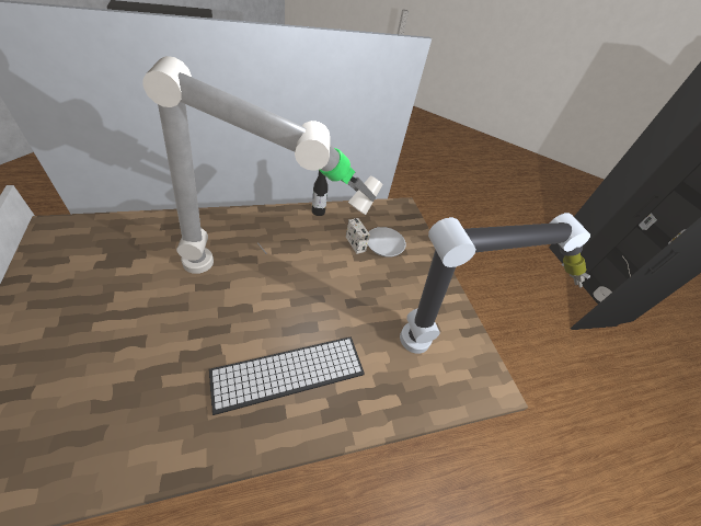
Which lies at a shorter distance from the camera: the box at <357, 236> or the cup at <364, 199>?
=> the cup
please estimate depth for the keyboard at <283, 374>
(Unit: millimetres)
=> approx. 1019 mm
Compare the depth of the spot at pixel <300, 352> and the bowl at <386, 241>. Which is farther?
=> the bowl at <386, 241>
